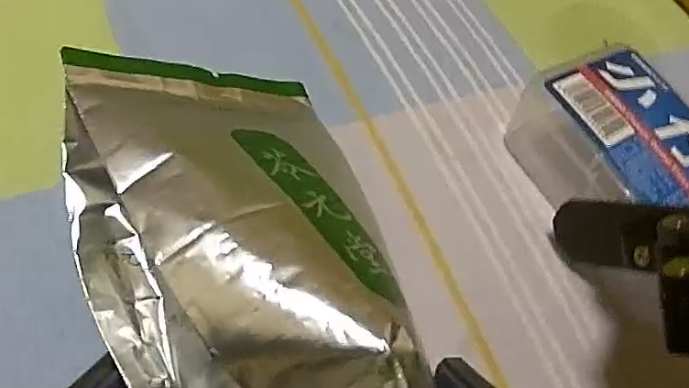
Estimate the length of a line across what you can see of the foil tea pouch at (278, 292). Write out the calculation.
Physical size ≈ 6.1 cm
Edges: (98, 328), (390, 270)
Size in the image = sqrt((390 - 98)^2 + (328 - 270)^2) = 298 px
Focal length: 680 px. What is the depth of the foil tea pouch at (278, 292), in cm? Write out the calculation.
Depth = focal length * physical size / size in the image = 680 * 6.1 / 298 = 13.9 cm
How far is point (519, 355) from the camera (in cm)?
17.8
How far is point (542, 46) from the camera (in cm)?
25.1
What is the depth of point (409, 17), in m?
0.251
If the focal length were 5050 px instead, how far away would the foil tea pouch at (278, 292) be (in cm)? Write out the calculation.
Depth = focal length * physical size / size in the image = 5050 * 6.1 / 298 = 103.4 cm
